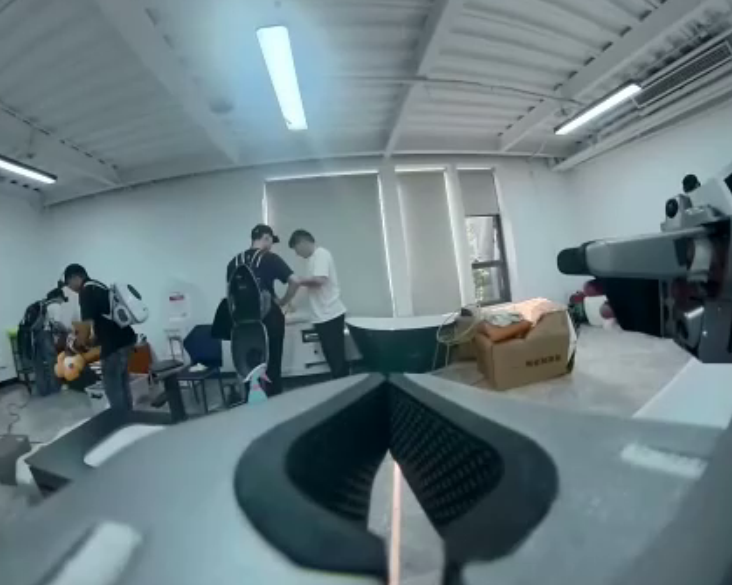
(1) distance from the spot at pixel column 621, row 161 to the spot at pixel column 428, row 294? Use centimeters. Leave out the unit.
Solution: 341.0
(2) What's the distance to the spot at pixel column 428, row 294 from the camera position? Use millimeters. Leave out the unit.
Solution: 3429
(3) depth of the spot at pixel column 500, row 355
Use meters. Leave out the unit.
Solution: 2.063
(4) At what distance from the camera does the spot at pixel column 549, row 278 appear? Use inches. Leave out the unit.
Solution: 136.4
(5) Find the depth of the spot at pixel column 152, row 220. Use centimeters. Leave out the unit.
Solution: 288.7
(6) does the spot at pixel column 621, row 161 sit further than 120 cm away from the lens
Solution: yes
